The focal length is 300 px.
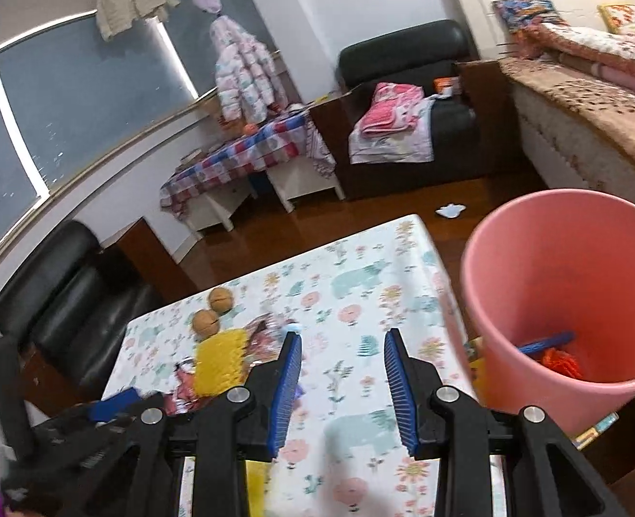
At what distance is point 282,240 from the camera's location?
160.3 centimetres

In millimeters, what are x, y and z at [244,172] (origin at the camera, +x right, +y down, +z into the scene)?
(-431, -499, 1655)

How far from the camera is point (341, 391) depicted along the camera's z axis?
0.742 ft

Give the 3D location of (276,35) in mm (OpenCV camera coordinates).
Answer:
(-310, -1490, 1567)

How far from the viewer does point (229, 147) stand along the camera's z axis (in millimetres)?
1599

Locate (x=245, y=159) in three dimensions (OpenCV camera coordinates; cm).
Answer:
(-41.4, -55.4, 158.0)

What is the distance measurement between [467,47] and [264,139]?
1.279 meters

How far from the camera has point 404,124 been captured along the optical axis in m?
1.120

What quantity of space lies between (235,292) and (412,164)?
44.93 inches

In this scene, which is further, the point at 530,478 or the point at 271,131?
the point at 271,131

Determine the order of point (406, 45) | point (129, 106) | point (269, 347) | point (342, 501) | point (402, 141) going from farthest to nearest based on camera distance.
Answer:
1. point (129, 106)
2. point (406, 45)
3. point (402, 141)
4. point (269, 347)
5. point (342, 501)

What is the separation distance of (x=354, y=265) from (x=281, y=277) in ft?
0.322

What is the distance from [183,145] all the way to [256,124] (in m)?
0.905

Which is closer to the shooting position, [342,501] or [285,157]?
[342,501]

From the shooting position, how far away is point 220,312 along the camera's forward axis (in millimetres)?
375

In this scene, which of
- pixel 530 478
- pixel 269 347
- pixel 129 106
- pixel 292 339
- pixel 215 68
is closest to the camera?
pixel 530 478

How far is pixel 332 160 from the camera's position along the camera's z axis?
141.7cm

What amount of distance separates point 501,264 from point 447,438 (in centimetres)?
25.2

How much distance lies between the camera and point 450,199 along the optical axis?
46.77 inches

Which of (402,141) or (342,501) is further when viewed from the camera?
(402,141)

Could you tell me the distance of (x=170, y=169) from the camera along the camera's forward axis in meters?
2.028

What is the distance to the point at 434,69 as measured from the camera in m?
1.299

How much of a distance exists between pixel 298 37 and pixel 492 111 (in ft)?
4.361
